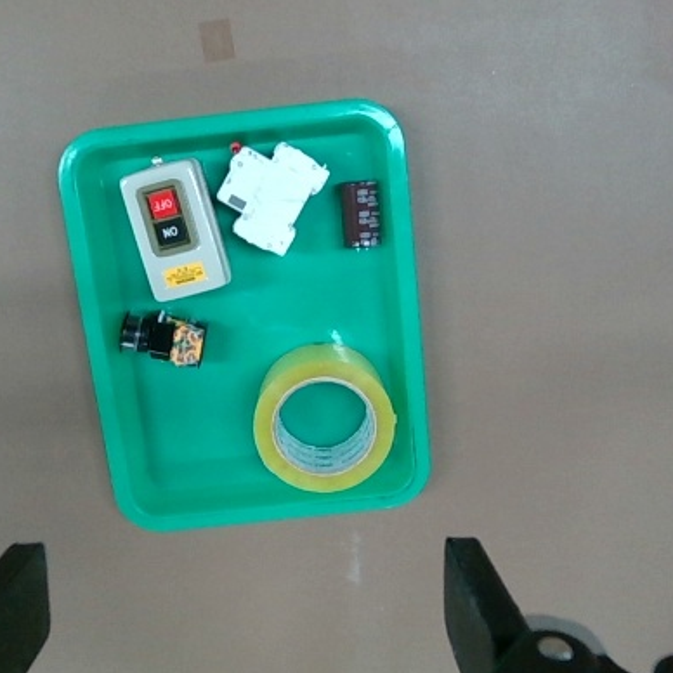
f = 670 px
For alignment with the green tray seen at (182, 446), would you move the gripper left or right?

left

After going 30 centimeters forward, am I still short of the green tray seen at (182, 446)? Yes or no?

yes

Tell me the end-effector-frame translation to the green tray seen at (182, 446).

left 8.4 centimeters, down 10.1 centimeters, forward 40.7 centimeters

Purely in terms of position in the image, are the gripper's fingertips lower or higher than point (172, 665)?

higher

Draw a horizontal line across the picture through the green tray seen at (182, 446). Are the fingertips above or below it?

below

